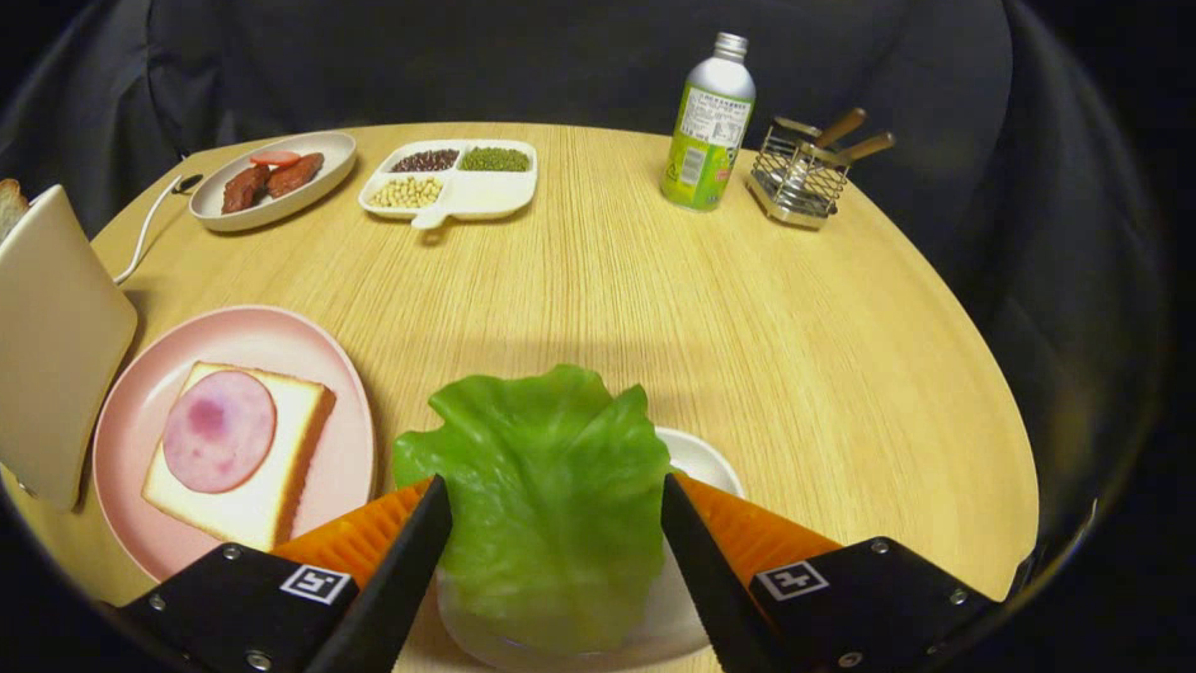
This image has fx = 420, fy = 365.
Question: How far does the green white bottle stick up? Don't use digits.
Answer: Nineteen centimetres.

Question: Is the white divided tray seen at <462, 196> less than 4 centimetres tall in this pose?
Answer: Yep.

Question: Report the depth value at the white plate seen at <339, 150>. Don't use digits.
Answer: Forty-two centimetres.

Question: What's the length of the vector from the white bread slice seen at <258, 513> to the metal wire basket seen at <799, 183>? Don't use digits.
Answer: Fifty-three centimetres.

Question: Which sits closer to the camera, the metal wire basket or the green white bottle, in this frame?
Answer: The green white bottle.

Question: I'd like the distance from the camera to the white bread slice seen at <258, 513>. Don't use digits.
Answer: Fourteen centimetres.

